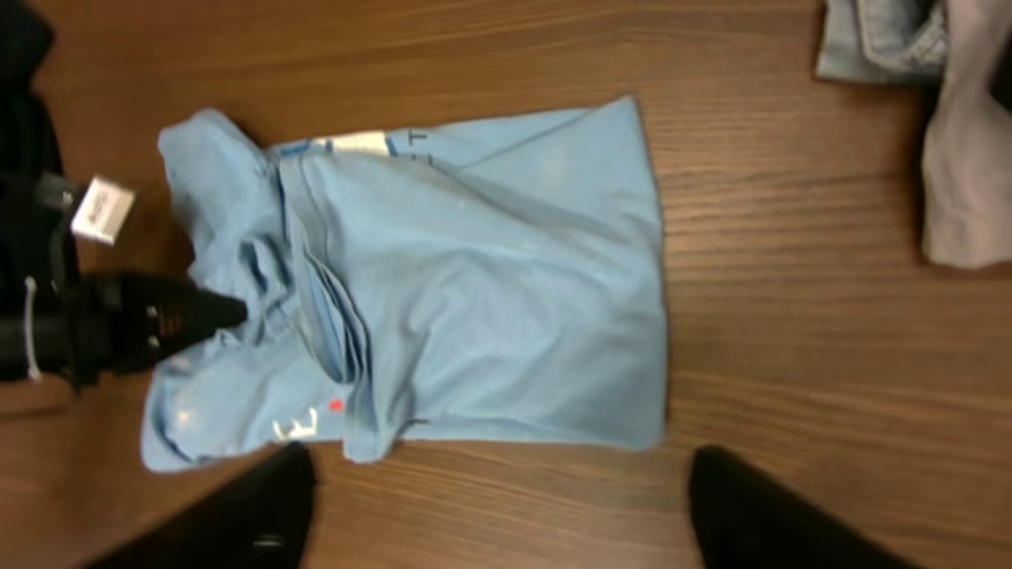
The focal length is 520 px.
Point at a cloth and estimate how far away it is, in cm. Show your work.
Pixel: (437, 260)
Edges: (396, 132), (406, 439)
Size in the image = sqrt((406 - 396)**2 + (439 - 132)**2) = 307 px
Actual size ~ 21.7 cm
Depth = focal length * actual size / size in the image = 520 * 21.7 / 307 = 36.8 cm
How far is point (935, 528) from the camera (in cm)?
26.9
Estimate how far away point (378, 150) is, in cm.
36.7
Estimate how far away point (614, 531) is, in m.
0.320
